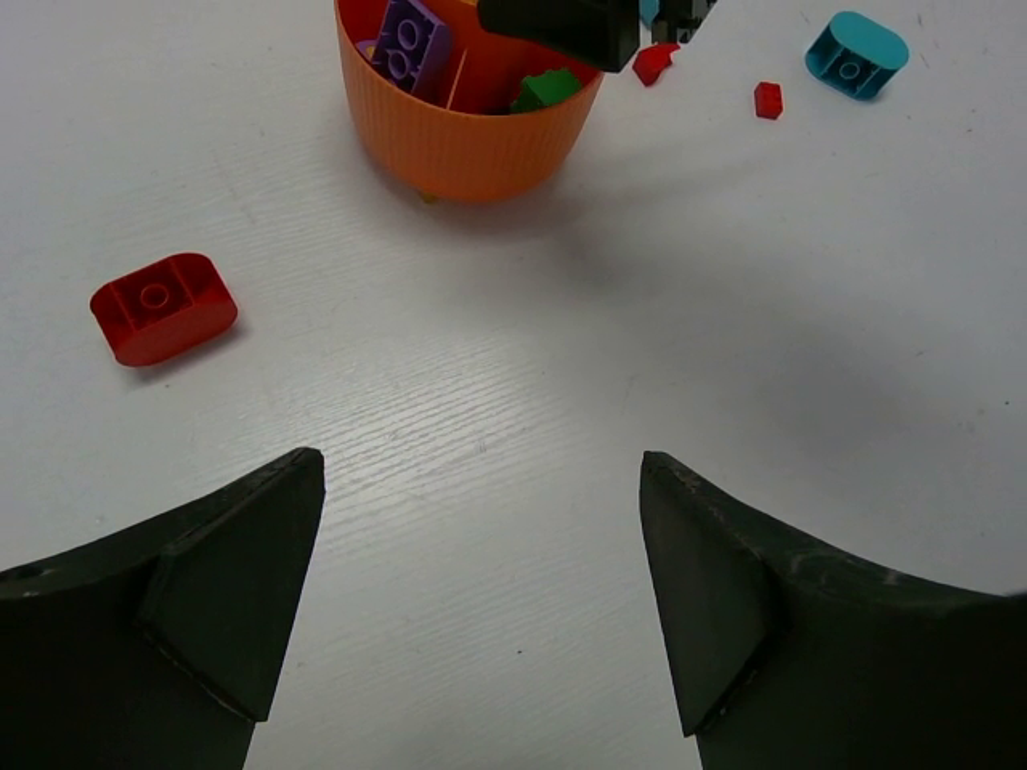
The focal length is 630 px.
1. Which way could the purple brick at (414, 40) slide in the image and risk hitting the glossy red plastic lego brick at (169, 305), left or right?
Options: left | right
left
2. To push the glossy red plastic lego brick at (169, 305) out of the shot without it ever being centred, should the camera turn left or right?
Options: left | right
right
